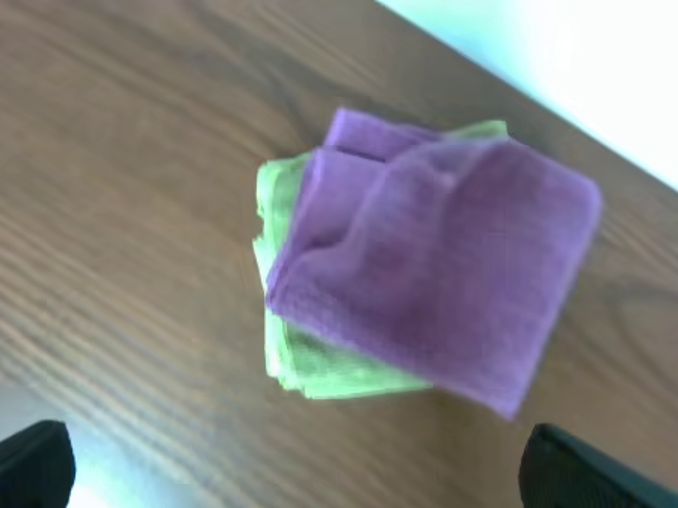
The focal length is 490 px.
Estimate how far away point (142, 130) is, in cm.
32.2
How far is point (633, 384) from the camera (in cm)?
33.3
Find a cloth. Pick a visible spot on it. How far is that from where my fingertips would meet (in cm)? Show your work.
Where the fingertips would meet: pixel (287, 447), depth: about 9.5 cm
Cloth: pixel (425, 271), depth: about 24.2 cm
Ahead = object depth - fingertip depth = 24.2 - 9.5 = 14.7 cm
Right of the fingertips: about 6.6 cm
Down from the fingertips: about -3.5 cm
Distance = sqrt(ahead^2 + right^2 + down^2) = sqrt(14.7^2 + 6.6^2 + (-3.5)^2) = 16.5 cm
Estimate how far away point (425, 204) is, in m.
0.244
